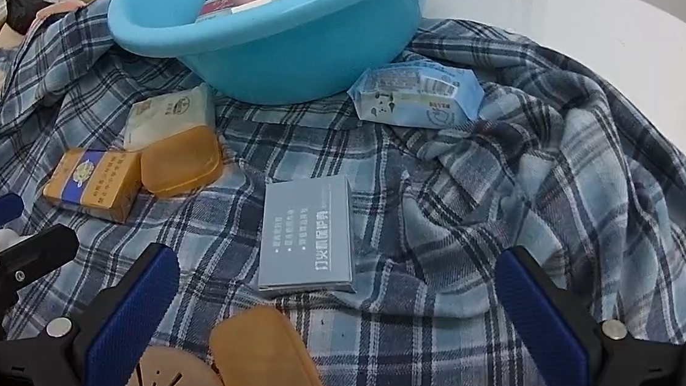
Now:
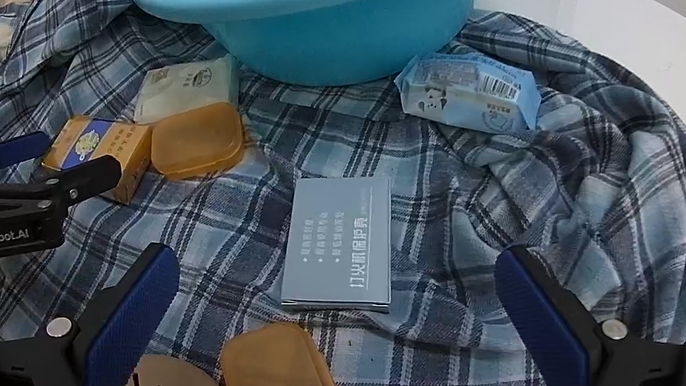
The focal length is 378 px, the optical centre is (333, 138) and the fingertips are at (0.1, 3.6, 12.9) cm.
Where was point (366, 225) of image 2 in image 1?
[327, 217]
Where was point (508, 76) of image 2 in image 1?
[446, 76]
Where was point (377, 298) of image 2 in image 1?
[339, 277]
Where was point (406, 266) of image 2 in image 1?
[367, 250]
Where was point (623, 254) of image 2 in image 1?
[561, 219]
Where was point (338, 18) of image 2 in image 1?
[297, 40]
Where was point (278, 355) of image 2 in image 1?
[260, 336]
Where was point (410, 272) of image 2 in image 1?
[371, 256]
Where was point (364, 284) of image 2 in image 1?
[327, 266]
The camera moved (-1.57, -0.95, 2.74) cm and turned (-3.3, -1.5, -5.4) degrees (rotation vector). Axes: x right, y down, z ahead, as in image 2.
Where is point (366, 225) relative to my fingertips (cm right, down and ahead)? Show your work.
Match in image 1: (327, 217)
Lens distortion: small
Without the rotation = (327, 217) rotated by (3.3, 1.5, 5.4) degrees = (331, 194)
Shift in x = 331 - 366 = -35 px
Pixels from centre = 331 - 333 = -2 px
Depth = (focal length · move right - pixels from centre · move ahead) / shift = (378 · (-1.57) - (-2) · 2.74) / (-35) = (-593.46 - (-5.48)) / (-35) = -587.98 / (-35) = 16.8 cm
Right of the camera = (x - centre x) · depth / focal length = (366 - 333) · 16.8 / 378 = 1.5 cm
Down from the camera = (y - centre y) · depth / focal length = (225 - 138) · 16.8 / 378 = 3.9 cm
Offset = (right, down, depth) - fingertips = (1.5, 3.9, 16.8) - (0.1, 3.6, 12.9) = (1.4, 0.3, 3.9) cm
Is that point where the fingertips would close? no
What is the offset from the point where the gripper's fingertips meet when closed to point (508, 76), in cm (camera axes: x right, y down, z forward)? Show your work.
Match in image 1: (446, 76)
Lens distortion: too large to triangulate
Depth by eye ≈ 18.2 cm
Right of the camera ≈ 9.2 cm
Down from the camera ≈ -3.3 cm
Offset = (right, down, depth) - fingertips = (9.2, -3.3, 18.2) - (0.1, 3.6, 12.9) = (9.1, -6.9, 5.3) cm
Is that point where the fingertips would close? no
